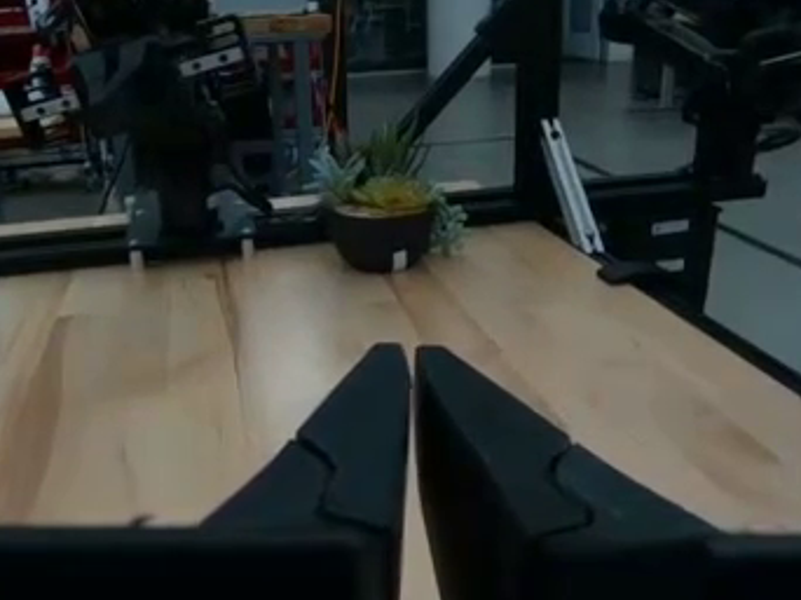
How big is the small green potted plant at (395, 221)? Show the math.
True size ≈ 12.4 cm
Endpoints: (367, 140), (411, 266)
Size in pixels = √((411 − 367)² + (266 − 140)²) = 133 px
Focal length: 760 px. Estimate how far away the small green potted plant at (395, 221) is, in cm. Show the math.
Distance from the camera = focal length × true size ÷ size in pixels = 760 × 12.4 ÷ 133 = 70.9 cm
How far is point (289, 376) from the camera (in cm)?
51.0
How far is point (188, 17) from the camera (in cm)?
58.3
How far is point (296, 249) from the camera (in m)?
0.75
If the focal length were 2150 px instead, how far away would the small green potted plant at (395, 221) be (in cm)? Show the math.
Distance from the camera = focal length × true size ÷ size in pixels = 2150 × 12.4 ÷ 133 = 200.5 cm
